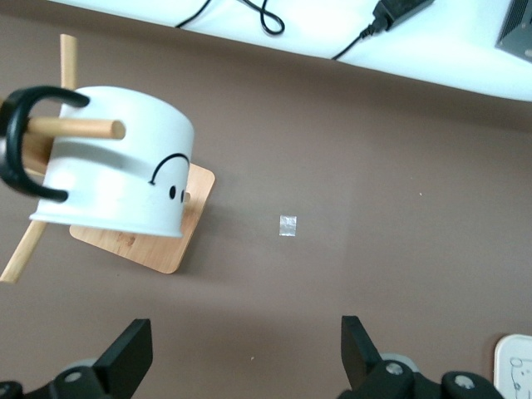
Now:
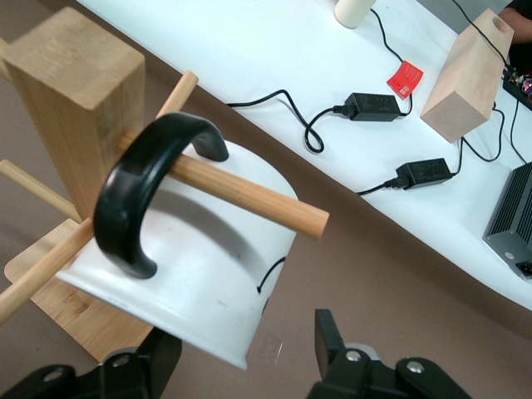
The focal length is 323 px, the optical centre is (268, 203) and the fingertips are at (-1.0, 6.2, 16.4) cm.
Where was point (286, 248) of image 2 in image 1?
[178, 146]
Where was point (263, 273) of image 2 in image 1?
[151, 171]
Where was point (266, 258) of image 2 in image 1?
[149, 160]
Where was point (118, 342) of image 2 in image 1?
[166, 255]
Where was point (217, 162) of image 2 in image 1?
[82, 109]
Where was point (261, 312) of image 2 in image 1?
[169, 197]
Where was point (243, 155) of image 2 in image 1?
[104, 94]
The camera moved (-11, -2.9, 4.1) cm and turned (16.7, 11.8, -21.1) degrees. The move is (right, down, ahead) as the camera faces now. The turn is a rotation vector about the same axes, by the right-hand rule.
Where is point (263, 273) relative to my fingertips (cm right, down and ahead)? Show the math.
Match in image 1: (151, 171)
Lens distortion: small
Corrected for the turn = (151, 171) rotated by (-16.7, -11.8, 21.1) degrees = (75, 208)
Shift in x = 75 - 263 = -188 px
Pixels from centre = 75 - 268 = -193 px
Depth = (focal length × move right - pixels from centre × move ahead) / shift = (323 × (-11) - (-193) × 4.1) / (-188) = (-3553 - (-791.3)) / (-188) = -2761.7 / (-188) = 14.7 cm
Right of the camera = (x - centre x) × depth / focal length = (263 - 268) × 14.7 / 323 = -0.2 cm
Down from the camera = (y - centre y) × depth / focal length = (273 - 203) × 14.7 / 323 = 3.2 cm
From the fingertips = (right, down, depth) - fingertips = (-0.2, 3.2, 14.7) - (-1.0, 6.2, 16.4) = (0.8, -3.0, -1.7) cm
Between the fingers? no
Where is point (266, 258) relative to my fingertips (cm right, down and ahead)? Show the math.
Match in image 1: (149, 160)
Lens distortion: small
Corrected for the turn = (149, 160) rotated by (-16.7, -11.8, 21.1) degrees = (79, 197)
Shift in x = 79 - 266 = -187 px
Pixels from centre = 79 - 268 = -189 px
Depth = (focal length × move right - pixels from centre × move ahead) / shift = (323 × (-11) - (-189) × 4.1) / (-187) = (-3553 - (-774.9)) / (-187) = -2778.1 / (-187) = 14.9 cm
Right of the camera = (x - centre x) × depth / focal length = (266 - 268) × 14.9 / 323 = -0.1 cm
Down from the camera = (y - centre y) × depth / focal length = (258 - 203) × 14.9 / 323 = 2.5 cm
From the fingertips = (right, down, depth) - fingertips = (-0.1, 2.5, 14.9) - (-1.0, 6.2, 16.4) = (0.9, -3.7, -1.5) cm
Between the fingers? no
